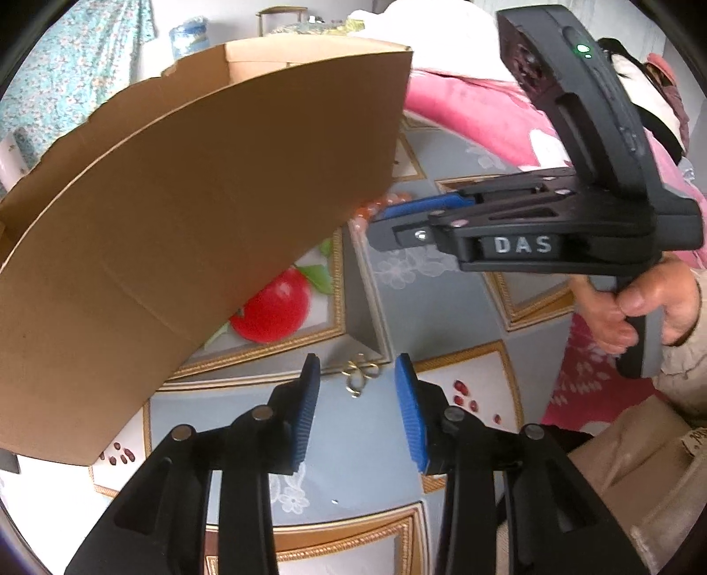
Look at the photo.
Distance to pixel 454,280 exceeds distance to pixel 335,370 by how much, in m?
0.029m
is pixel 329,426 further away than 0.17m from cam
No
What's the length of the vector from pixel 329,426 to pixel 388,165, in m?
0.158m
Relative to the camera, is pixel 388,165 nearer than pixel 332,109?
No
